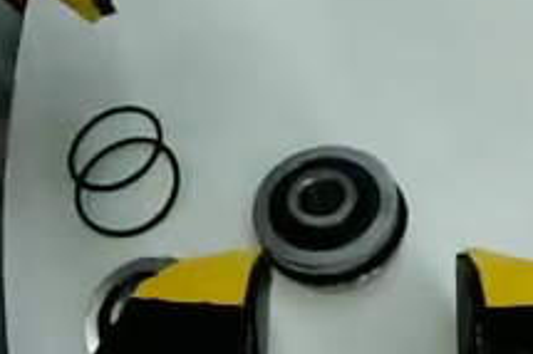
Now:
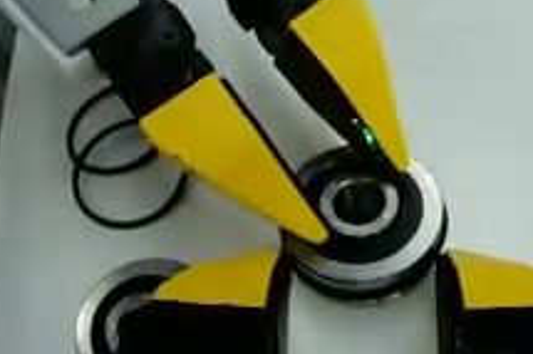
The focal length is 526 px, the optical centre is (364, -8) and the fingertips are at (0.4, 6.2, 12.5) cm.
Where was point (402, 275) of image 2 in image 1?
[367, 259]
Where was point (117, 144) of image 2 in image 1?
[115, 162]
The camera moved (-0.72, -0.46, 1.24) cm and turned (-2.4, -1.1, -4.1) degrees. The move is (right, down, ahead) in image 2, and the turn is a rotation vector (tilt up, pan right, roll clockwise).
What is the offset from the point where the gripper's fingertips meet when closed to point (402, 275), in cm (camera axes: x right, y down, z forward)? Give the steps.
Same point in image 1: (367, 259)
Lens distortion: too large to triangulate
Estimated depth ≈ 11.1 cm
Right of the camera ≈ 0.9 cm
Down from the camera ≈ 6.7 cm
From the fingertips = (right, down, depth) - fingertips = (0.9, 6.7, 11.1) - (0.4, 6.2, 12.5) = (0.5, 0.5, -1.4) cm
Would closing now pinch that exact spot? yes
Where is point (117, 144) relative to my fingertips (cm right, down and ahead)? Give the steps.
Same point in image 1: (115, 162)
Lens distortion: too large to triangulate
Estimated depth ≈ 16.5 cm
Right of the camera ≈ -8.7 cm
Down from the camera ≈ 5.4 cm
From the fingertips = (right, down, depth) - fingertips = (-8.7, 5.4, 16.5) - (0.4, 6.2, 12.5) = (-9.1, -0.8, 4.0) cm
Would closing now pinch that exact spot? no
